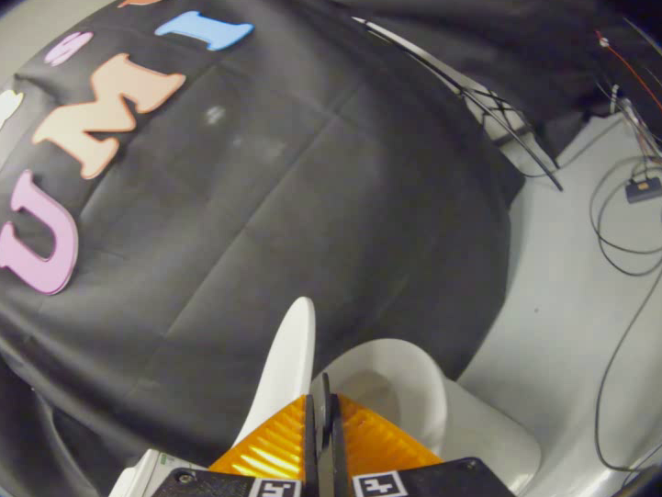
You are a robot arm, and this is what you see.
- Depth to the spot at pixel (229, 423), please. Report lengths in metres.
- 0.493m
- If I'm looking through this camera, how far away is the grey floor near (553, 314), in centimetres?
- 44.3cm
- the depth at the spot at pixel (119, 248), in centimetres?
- 48.7cm
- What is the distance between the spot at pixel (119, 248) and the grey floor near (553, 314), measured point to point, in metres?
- 0.879m
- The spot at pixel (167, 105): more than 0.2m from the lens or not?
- Yes
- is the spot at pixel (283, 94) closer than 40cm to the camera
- No
